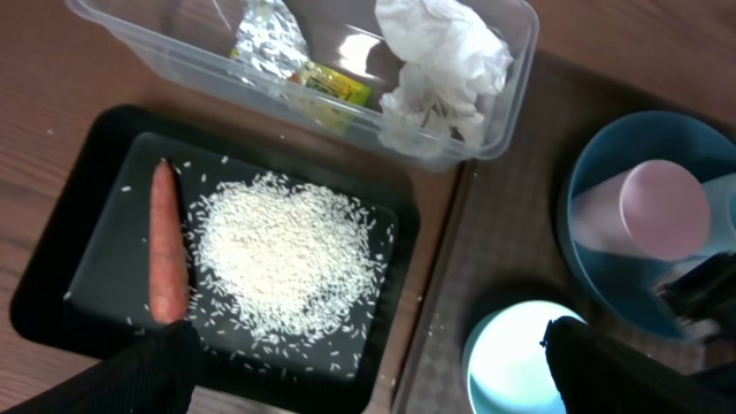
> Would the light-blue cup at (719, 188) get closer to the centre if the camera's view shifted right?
yes
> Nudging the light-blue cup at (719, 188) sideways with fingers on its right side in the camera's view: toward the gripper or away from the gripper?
toward the gripper
